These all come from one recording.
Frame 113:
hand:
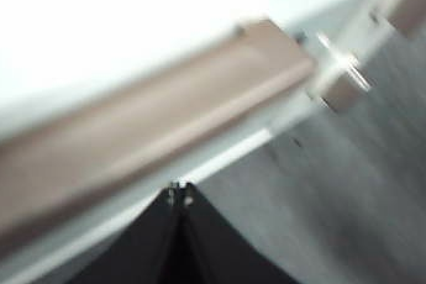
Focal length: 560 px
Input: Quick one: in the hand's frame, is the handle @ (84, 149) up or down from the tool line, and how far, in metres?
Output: Up: 0.002 m.
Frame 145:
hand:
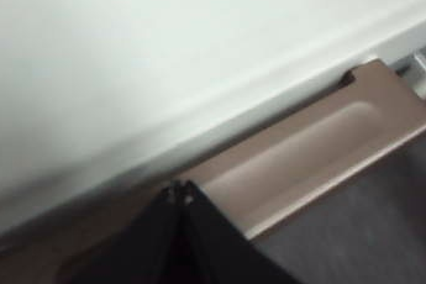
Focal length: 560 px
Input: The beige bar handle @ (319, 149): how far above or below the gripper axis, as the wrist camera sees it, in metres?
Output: Up: 0.003 m.
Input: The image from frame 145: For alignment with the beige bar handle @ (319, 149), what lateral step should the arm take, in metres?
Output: Right: 0.036 m.
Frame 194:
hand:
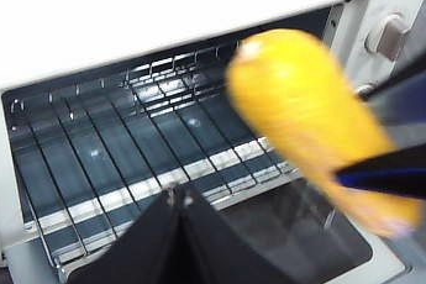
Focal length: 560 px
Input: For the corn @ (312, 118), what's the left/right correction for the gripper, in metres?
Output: Right: 0.058 m.
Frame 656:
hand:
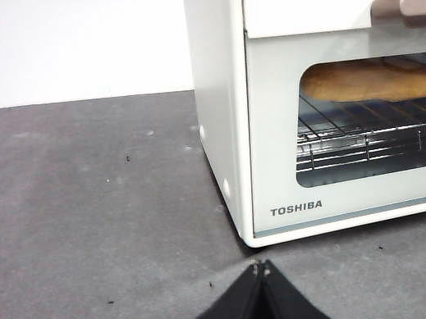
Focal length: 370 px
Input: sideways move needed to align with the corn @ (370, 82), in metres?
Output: Right: 0.099 m.
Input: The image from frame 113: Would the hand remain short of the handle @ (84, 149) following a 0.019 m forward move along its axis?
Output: Yes.
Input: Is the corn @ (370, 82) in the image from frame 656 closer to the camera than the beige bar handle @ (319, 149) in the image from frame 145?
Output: No.
